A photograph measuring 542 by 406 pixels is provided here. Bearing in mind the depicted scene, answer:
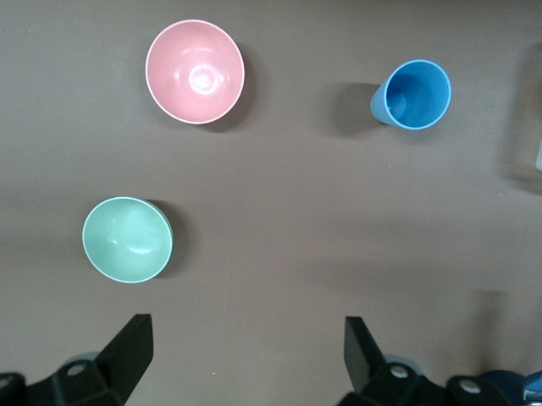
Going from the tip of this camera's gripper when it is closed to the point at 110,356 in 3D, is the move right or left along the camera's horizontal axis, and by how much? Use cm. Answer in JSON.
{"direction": "left", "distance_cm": 4.7}

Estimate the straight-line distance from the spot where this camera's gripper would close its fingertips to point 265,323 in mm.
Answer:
427

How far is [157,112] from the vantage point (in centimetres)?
50.4

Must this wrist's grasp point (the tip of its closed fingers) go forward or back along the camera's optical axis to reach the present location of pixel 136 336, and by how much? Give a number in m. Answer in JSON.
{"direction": "back", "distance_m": 0.031}

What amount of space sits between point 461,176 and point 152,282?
534 millimetres

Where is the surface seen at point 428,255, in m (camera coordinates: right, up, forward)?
(0.256, -0.084, 0.538)

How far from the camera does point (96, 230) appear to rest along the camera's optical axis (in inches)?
19.80

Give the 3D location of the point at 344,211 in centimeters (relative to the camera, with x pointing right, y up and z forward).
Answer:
(11.4, -1.2, 52.8)

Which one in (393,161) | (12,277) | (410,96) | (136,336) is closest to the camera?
(136,336)

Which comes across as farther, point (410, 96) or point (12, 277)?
point (12, 277)

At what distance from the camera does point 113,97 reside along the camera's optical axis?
50.1 centimetres

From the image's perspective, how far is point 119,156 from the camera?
1.699 ft

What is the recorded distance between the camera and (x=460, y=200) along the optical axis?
0.521 m

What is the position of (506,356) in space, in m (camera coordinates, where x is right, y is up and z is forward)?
(0.408, -0.267, 0.569)

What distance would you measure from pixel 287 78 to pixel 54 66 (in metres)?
0.355

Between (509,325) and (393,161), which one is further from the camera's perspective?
(509,325)

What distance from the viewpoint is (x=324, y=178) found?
519 millimetres

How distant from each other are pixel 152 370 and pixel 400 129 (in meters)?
0.592

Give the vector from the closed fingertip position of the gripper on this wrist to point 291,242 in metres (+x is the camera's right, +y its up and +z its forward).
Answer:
(0.041, -0.003, 0.374)

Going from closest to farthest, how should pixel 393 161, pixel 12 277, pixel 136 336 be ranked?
pixel 136 336, pixel 393 161, pixel 12 277

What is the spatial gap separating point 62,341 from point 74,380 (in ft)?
1.974

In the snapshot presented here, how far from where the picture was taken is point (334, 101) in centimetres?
49.7

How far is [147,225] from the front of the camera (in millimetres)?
534

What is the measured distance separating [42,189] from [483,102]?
70.9 centimetres

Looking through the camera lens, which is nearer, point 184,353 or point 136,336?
point 136,336

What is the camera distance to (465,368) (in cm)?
57.5

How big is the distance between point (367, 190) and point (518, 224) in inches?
9.99
